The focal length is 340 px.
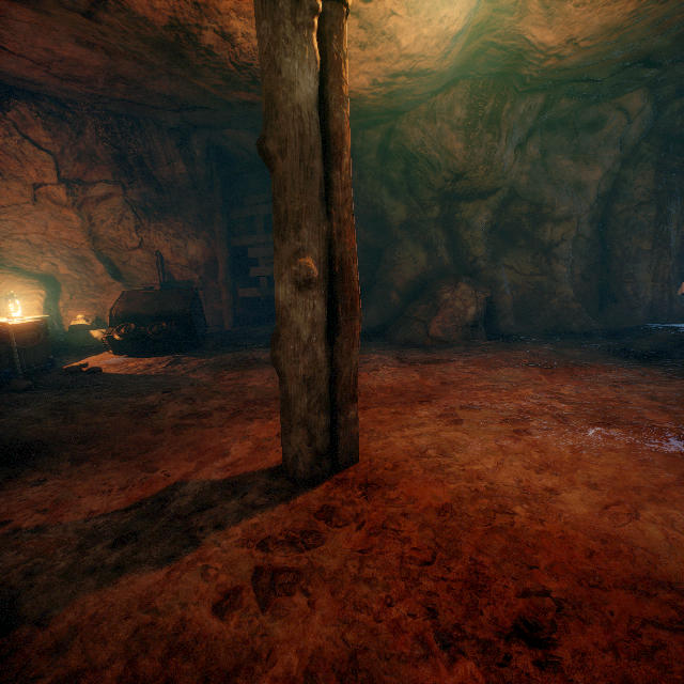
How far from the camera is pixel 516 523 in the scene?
1798 mm

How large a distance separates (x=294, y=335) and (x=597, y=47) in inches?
249

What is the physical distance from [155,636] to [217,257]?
29.2 ft

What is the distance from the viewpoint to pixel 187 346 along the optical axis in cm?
712

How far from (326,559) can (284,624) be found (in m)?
0.34

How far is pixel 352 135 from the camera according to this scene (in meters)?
7.57

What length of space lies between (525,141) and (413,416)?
7.28 meters

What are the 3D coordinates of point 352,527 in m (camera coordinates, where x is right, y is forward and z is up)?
(0.05, 1.85, -1.00)

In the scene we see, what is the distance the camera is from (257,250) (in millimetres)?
8891

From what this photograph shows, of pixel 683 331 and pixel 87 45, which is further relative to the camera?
pixel 683 331

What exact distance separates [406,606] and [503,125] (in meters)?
7.98

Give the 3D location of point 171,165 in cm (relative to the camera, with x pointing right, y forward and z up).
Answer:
(-443, 888, 459)

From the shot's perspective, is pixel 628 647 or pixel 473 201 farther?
pixel 473 201

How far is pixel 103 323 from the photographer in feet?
26.9

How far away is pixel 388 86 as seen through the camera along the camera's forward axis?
545 centimetres

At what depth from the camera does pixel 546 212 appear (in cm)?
811

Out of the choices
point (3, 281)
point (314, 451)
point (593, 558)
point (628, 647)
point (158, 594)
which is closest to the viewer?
point (628, 647)

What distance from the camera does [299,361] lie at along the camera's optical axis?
2152 mm

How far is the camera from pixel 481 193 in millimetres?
7699

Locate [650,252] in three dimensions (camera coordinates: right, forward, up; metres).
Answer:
(7.77, 8.62, 2.25)

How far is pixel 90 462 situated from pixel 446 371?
4.01 meters

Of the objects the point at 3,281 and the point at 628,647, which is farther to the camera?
the point at 3,281

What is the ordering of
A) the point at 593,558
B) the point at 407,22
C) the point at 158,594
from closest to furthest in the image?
1. the point at 158,594
2. the point at 593,558
3. the point at 407,22
